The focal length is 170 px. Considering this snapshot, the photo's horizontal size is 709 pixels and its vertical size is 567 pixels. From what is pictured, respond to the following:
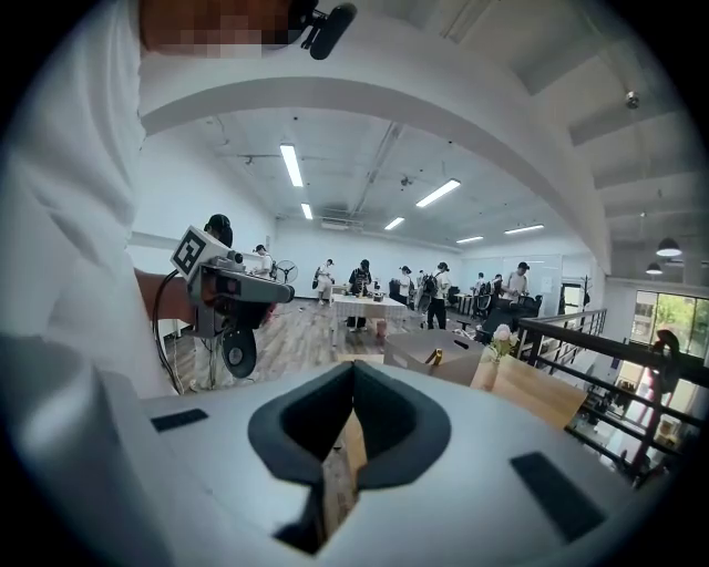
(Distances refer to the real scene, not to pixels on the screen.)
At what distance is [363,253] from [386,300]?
299.6cm

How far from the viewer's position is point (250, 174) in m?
2.968

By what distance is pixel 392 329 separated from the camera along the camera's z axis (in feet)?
11.866

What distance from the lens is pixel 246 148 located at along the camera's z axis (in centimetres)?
224.9

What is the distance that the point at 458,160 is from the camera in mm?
2509

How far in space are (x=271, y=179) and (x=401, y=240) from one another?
4.571m

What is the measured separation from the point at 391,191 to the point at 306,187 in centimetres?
220.3

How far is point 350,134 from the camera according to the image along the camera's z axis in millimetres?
2195

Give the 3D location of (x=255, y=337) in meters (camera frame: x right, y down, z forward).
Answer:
(-1.647, 0.942, 2.488)

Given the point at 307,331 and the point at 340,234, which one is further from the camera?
the point at 340,234

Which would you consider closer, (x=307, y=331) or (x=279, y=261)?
(x=307, y=331)

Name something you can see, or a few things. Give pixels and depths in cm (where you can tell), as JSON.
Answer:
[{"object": "small flower vase", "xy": [496, 359], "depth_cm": 60.8}, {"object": "container", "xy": [428, 352]}]

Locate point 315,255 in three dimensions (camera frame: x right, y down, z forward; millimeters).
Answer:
(-1316, -873, 5561)

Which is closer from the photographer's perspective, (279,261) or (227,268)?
(227,268)

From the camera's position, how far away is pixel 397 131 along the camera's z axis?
2.016 meters

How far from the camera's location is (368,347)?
8.844 feet

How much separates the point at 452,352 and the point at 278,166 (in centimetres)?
403.4

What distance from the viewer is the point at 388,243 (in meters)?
5.869
